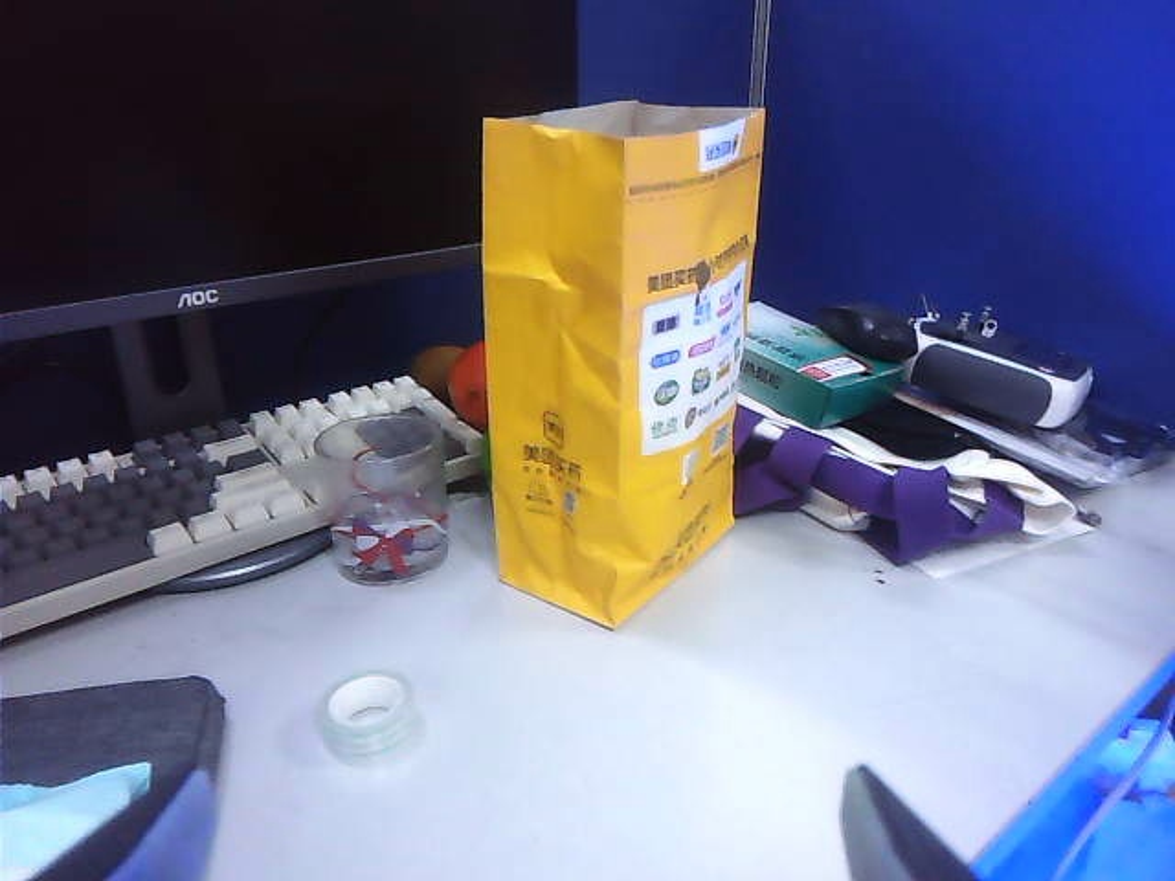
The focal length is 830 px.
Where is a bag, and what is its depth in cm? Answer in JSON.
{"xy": [617, 366], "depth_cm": 41.8}
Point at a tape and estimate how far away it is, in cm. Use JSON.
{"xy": [369, 713], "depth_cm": 42.9}
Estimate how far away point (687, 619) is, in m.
0.501
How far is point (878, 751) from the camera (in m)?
0.404
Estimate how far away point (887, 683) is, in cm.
44.7
